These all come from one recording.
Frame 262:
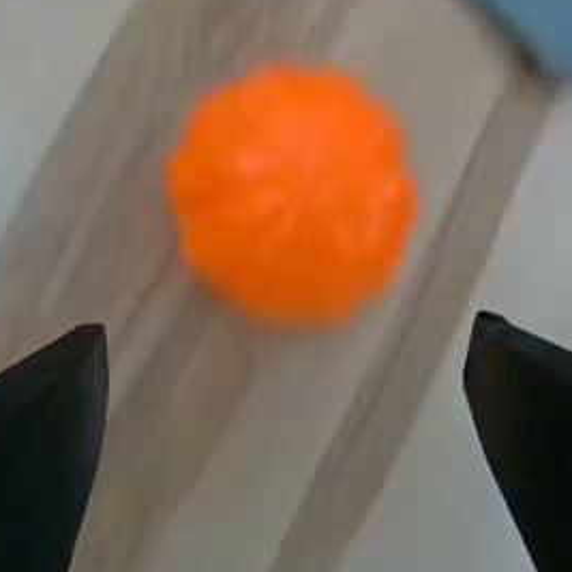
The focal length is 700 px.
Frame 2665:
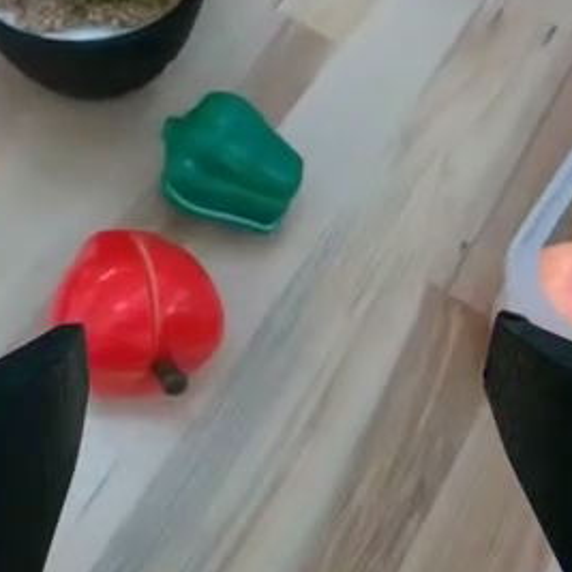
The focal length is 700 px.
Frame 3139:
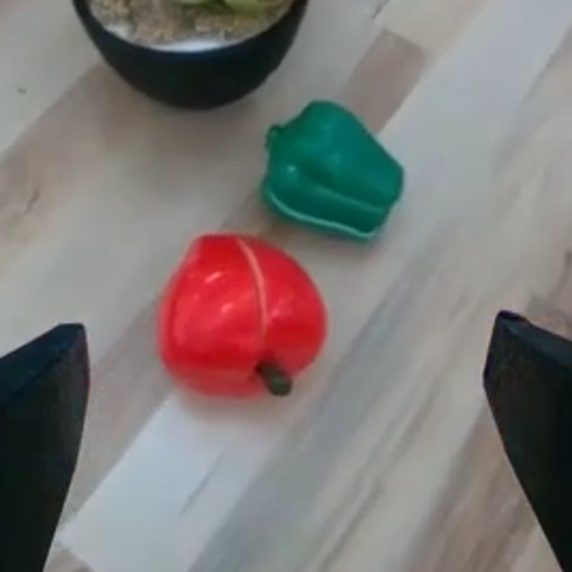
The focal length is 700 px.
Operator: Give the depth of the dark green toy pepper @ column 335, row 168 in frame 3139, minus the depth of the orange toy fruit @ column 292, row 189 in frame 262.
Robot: 135 millimetres.
